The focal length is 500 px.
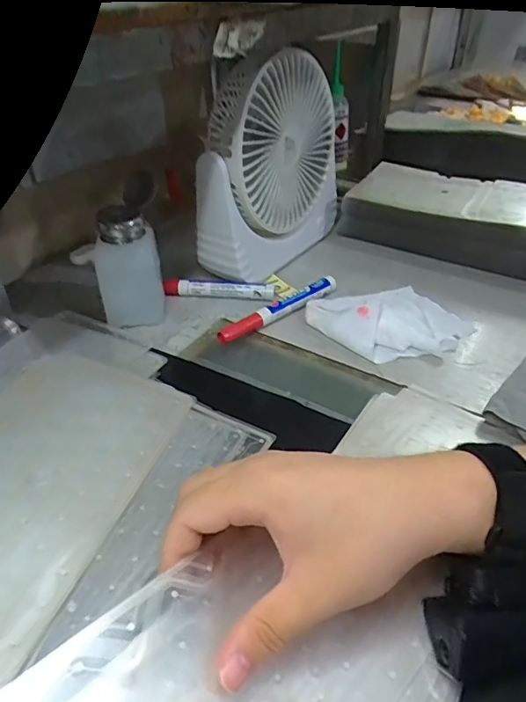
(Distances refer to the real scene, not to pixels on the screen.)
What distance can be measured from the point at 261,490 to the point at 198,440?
5.28 inches

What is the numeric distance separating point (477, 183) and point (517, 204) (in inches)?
2.75

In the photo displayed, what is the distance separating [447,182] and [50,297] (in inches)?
18.71

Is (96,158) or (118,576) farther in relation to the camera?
(96,158)

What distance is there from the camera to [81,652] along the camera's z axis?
0.203 metres

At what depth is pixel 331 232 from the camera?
2.042 ft

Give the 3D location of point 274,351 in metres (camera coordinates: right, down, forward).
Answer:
(0.011, 0.000, 0.448)

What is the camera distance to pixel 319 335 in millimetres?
459

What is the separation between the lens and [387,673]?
232mm

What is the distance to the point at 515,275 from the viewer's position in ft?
1.741

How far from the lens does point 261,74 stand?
16.93 inches

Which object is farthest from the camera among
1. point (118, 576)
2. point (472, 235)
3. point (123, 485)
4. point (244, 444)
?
point (472, 235)

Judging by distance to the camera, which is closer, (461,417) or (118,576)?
(118,576)

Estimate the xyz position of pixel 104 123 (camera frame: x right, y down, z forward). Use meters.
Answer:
(-0.202, -0.289, 0.633)

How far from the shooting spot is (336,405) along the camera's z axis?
382mm

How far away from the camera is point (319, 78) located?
48.9 cm

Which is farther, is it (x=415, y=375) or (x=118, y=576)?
(x=415, y=375)

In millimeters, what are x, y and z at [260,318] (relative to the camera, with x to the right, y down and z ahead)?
(-2, -30, 460)

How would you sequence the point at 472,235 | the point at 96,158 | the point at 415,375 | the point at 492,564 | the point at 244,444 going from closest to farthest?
the point at 492,564 → the point at 244,444 → the point at 415,375 → the point at 472,235 → the point at 96,158

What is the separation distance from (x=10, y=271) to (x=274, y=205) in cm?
33.5

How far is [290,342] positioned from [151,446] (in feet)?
0.554

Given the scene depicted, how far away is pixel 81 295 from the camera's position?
51.9 cm

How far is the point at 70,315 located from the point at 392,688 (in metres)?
0.393
